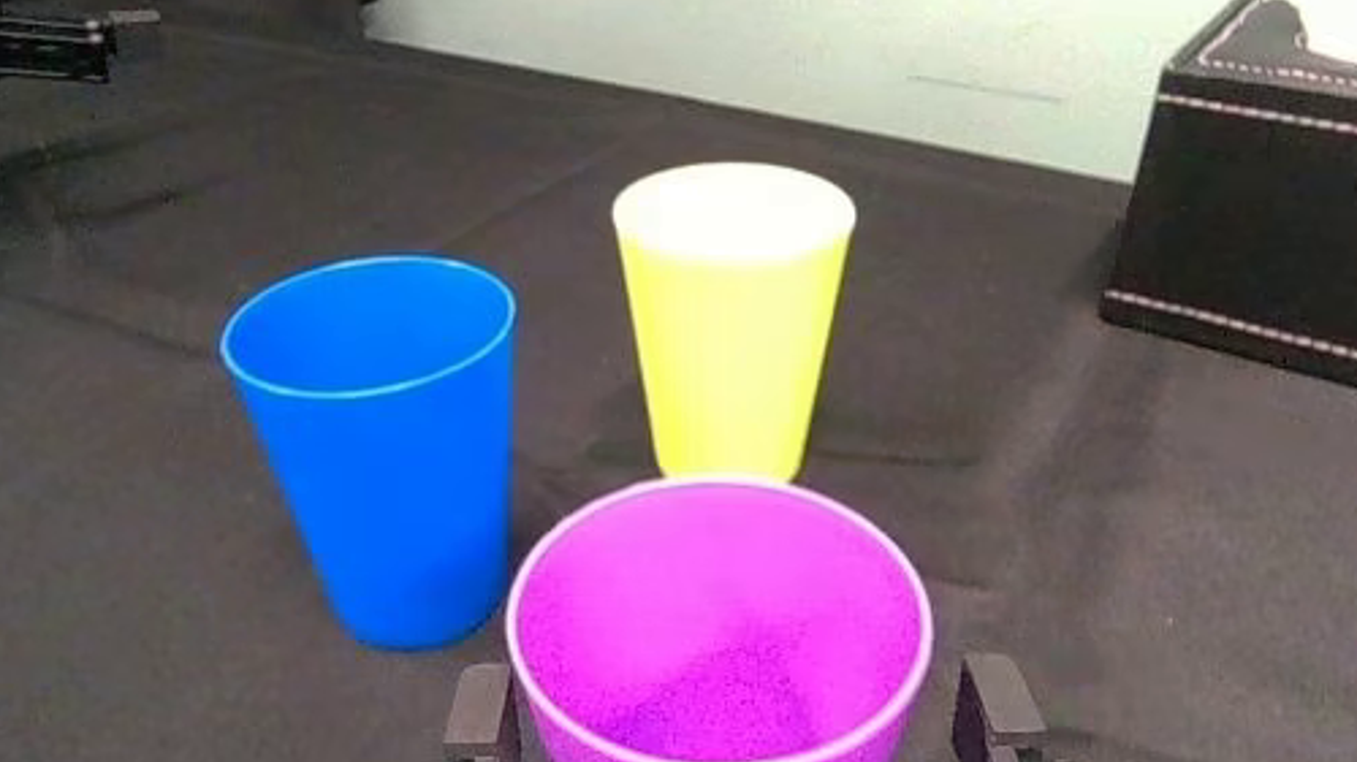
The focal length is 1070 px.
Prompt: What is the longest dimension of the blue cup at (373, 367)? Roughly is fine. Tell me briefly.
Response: 9cm.

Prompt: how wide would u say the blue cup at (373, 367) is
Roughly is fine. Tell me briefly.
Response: 5cm or so.

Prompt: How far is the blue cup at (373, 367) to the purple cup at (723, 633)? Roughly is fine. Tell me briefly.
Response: About 12cm, straight-line.

